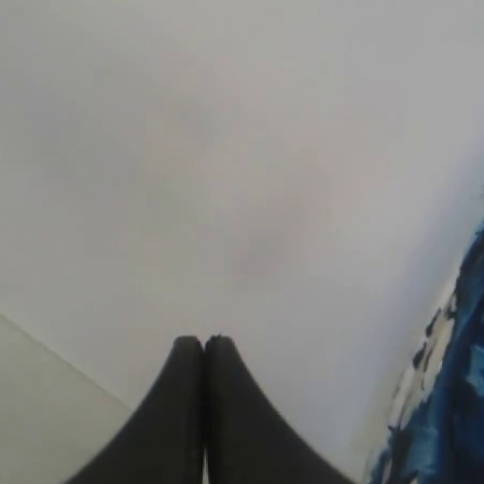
The gripper's vertical error to the dark blue paint at pixel (469,444), expressed in its own frame, is 2.0 inches down.
For the fingertips to be even with the dark blue paint at pixel (469,444), the arm must advance 1.4 inches.
The side offset from the fingertips to the dark blue paint at pixel (469,444) works out to 3.4 inches right.
